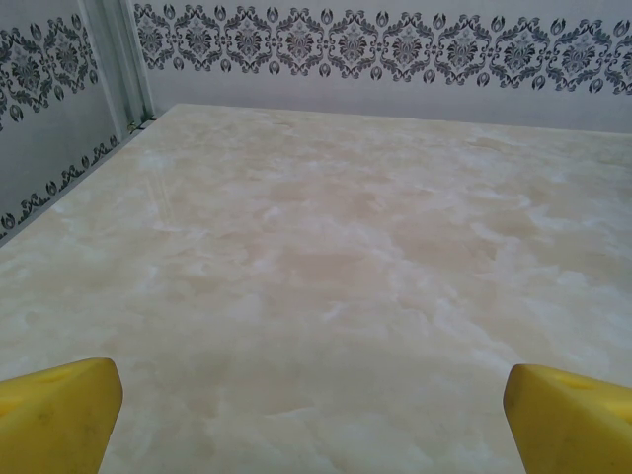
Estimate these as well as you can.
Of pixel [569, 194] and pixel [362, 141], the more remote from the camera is pixel [362, 141].
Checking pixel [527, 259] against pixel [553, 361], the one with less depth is pixel [553, 361].
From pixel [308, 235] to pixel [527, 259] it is 5.8 inches.
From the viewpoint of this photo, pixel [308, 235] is 10.9 inches away.
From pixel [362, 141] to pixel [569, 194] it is 7.5 inches.
